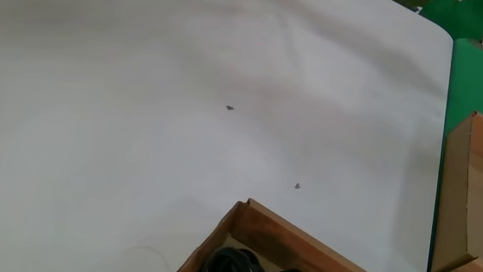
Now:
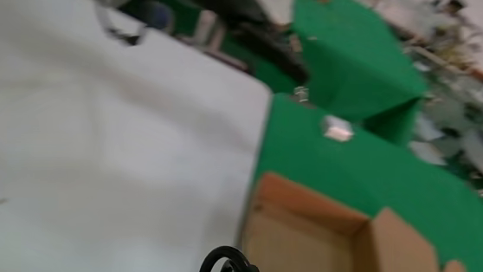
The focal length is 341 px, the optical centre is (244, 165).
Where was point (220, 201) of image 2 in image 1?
[416, 139]
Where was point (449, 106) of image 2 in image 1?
out of view
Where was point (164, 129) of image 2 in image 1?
[354, 63]
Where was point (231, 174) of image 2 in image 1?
[424, 115]
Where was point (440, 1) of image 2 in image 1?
out of view
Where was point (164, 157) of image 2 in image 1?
[358, 89]
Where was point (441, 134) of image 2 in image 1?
out of view
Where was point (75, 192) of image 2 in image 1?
[287, 110]
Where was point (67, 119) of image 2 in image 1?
[269, 44]
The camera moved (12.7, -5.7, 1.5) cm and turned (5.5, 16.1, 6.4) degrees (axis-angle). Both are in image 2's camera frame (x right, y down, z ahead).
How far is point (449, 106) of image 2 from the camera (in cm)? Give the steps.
In image 1: out of view, so can't triangulate
Estimated depth ≈ 417.3 cm
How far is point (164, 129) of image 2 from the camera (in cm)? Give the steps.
In image 1: (354, 63)
Lens distortion: small
Corrected for the turn = (354, 63) rotated by (-5.5, -16.1, -6.4) degrees = (244, 96)
Parallax in x = 244 - 164 = 80 px
Pixels from centre = 244 - 244 = 0 px
Depth = (focal length × move right - pixels from centre × move ahead) / parallax = (341 × 12.7 - 0 × 1.5) / 80 = (4330.7 - 0) / 80 = 4330.7 / 80 = 54.1 cm
